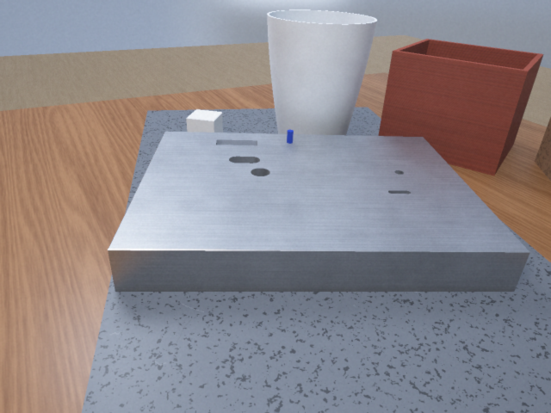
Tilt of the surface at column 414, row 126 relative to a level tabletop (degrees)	90
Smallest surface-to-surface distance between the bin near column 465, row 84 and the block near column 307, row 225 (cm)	2
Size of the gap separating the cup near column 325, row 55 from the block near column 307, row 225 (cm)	2
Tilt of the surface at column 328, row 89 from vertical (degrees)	8
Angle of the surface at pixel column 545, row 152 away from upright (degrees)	0
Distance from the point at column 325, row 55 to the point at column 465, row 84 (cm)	12
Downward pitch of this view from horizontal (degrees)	30
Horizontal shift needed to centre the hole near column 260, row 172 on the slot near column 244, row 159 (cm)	2
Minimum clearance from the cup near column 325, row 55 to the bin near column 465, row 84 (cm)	2
